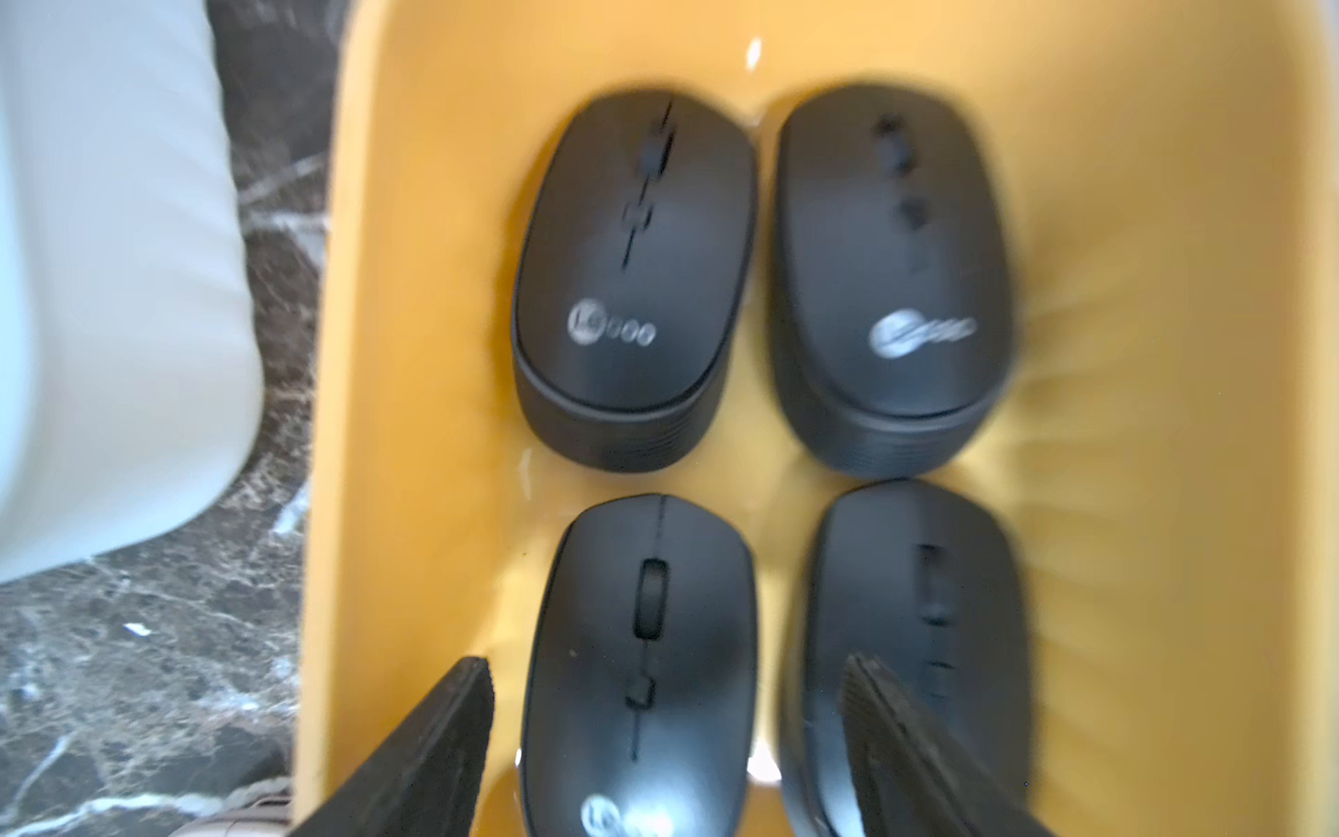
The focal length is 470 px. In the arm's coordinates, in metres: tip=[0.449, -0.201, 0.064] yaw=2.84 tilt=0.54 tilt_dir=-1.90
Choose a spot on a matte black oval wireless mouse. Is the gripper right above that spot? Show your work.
Matte black oval wireless mouse: at (890, 294)
Going straight down, the gripper lands at: (662, 654)
Offset right in the picture ≈ 0.054 m
Offset up in the picture ≈ 0.079 m
Picture right, in the arm's axes = (cos(yaw), sin(yaw)) = (cos(2.84), sin(2.84)) = (-0.955, 0.297)
Picture up, in the arm's axes = (-sin(yaw), cos(yaw)) = (-0.297, -0.955)
Move = offset right × picture right + offset up × picture up = 0.054 × (-0.955, 0.297) + 0.079 × (-0.297, -0.955) = (-0.075, -0.059) m
New position = tip + move = (0.449, -0.201) + (-0.075, -0.059) = (0.374, -0.260) m
Distance to move = √((-0.075)² + (-0.059)²) = 0.095 m
Lined up (within 0.02 m)? 0.095 ≥ 0.02, so no
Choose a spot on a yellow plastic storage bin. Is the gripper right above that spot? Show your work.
Yellow plastic storage bin: at (1151, 460)
Going straight down, the gripper lands at: (662, 654)
Offset right in the picture ≈ 0.098 m
Offset up in the picture ≈ 0.042 m
Picture right, in the arm's axes = (cos(yaw), sin(yaw)) = (cos(2.84), sin(2.84)) = (-0.955, 0.297)
Picture up, in the arm's axes = (-sin(yaw), cos(yaw)) = (-0.297, -0.955)
Move = offset right × picture right + offset up × picture up = 0.098 × (-0.955, 0.297) + 0.042 × (-0.297, -0.955) = (-0.106, -0.011) m
New position = tip + move = (0.449, -0.201) + (-0.106, -0.011) = (0.343, -0.212) m
Distance to move = √((-0.106)² + (-0.011)²) = 0.107 m
Lined up (within 0.02 m)? 0.107 ≥ 0.02, so no
